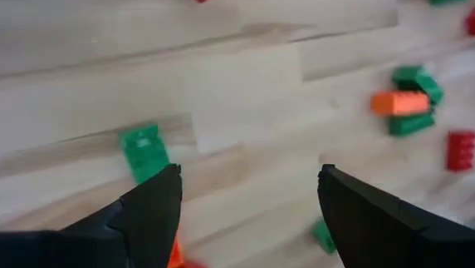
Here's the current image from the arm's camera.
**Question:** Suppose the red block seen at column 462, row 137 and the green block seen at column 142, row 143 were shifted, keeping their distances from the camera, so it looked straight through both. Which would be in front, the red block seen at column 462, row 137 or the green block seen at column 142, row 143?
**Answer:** the green block

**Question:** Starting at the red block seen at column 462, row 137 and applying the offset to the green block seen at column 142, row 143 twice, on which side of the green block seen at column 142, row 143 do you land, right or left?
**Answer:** left

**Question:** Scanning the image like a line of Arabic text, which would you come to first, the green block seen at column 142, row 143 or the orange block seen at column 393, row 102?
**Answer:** the orange block

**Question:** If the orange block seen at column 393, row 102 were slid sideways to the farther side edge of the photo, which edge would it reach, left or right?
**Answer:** left

